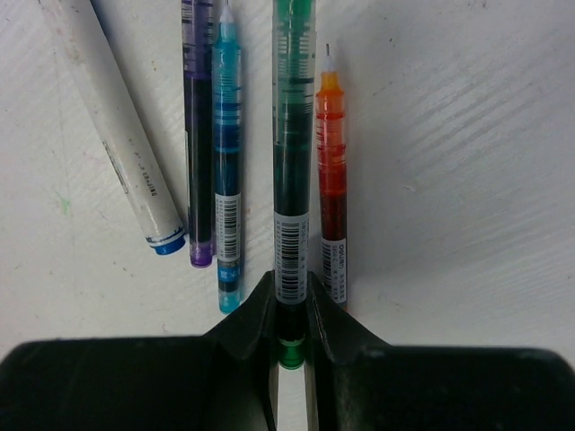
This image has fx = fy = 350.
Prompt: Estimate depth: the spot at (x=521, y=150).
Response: 11.1 centimeters

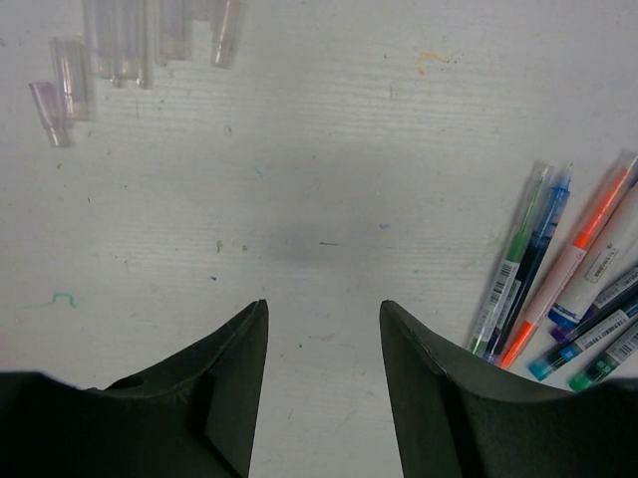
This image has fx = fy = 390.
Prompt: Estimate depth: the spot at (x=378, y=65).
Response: 19.7 centimeters

